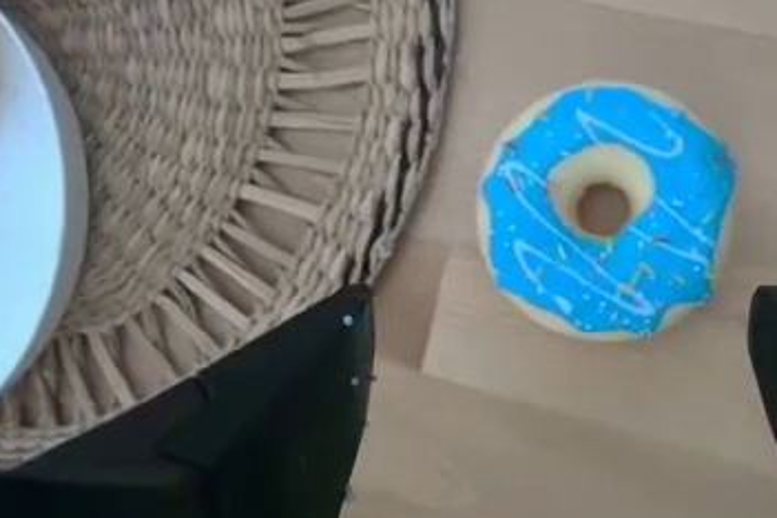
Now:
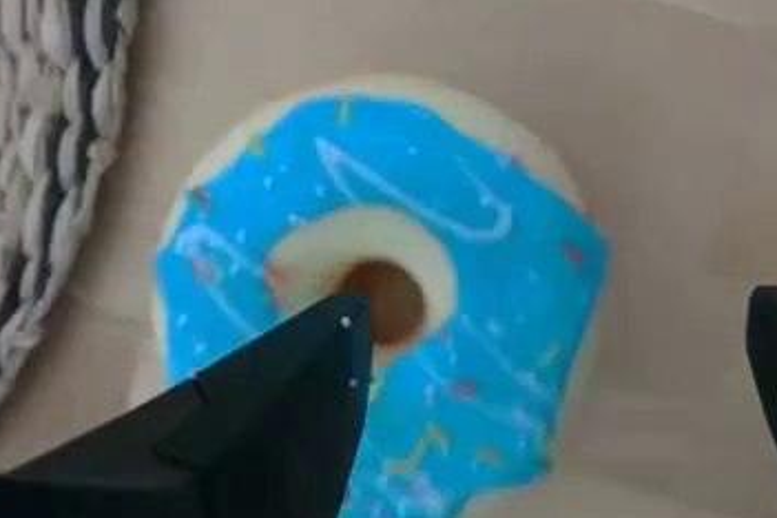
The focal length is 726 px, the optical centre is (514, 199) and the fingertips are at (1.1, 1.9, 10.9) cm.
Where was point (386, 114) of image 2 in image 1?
[612, 93]
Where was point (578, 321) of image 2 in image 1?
[723, 199]
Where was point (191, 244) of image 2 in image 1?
[507, 170]
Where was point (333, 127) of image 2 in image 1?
[584, 102]
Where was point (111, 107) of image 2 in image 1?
[437, 113]
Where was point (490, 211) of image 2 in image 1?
[671, 140]
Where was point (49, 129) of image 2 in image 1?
[402, 128]
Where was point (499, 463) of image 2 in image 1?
[684, 282]
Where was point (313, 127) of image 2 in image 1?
[573, 103]
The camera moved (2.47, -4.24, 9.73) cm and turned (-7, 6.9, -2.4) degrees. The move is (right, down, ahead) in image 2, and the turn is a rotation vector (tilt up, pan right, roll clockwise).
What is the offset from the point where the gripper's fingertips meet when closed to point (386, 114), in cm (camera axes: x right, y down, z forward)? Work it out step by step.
Same point in image 1: (612, 93)
Lens distortion: small
With the camera's turn undone = (612, 93) rotated by (7, -6.9, 2.4) degrees = (532, 4)
Shift in x = 532 − 386 = 146 px
Pixels from centre = 532 − 514 = 18 px
Depth = (focal length × move right − pixels from centre × move ahead) ÷ shift = (726 × 2.47 − 18 × 9.73) ÷ 146 = (1793.22 − 175.14) ÷ 146 = 1618.08 ÷ 146 = 11.1 cm
Right of the camera = (x − centre x) × depth ÷ focal length = (386 − 514) × 11.1 ÷ 726 = -2.0 cm
Down from the camera = (y − centre y) × depth ÷ focal length = (114 − 199) × 11.1 ÷ 726 = -1.3 cm
Offset = (right, down, depth) − fingertips = (-2.0, -1.3, 11.1) − (1.1, 1.9, 10.9) = (-3.1, -3.2, 0.2) cm
Would closing now pinch that exact spot? no
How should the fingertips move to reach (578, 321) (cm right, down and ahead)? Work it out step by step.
Same point in image 1: (723, 199)
Lens distortion: small
With the camera's turn undone = (723, 199) rotated by (7, -6.9, 2.4) degrees = (634, 118)
Shift in y = 118 − 321 = -203 px
Pixels from centre = 118 − 199 = -81 px
Depth = (focal length × move down − pixels from centre × move ahead) ÷ shift = (726 × (-4.24) − (-81) × 9.73) ÷ (-203) = (-3078.24 − (-788.13)) ÷ (-203) = -2290.11 ÷ (-203) = 11.3 cm
Right of the camera = (x − centre x) × depth ÷ focal length = (578 − 514) × 11.3 ÷ 726 = 1.0 cm
Down from the camera = (y − centre y) × depth ÷ focal length = (321 − 199) × 11.3 ÷ 726 = 1.9 cm
Offset = (right, down, depth) − fingertips = (1.0, 1.9, 11.3) − (1.1, 1.9, 10.9) = (-0.1, 0.0, 0.4) cm
Would closing now pinch that exact spot? yes
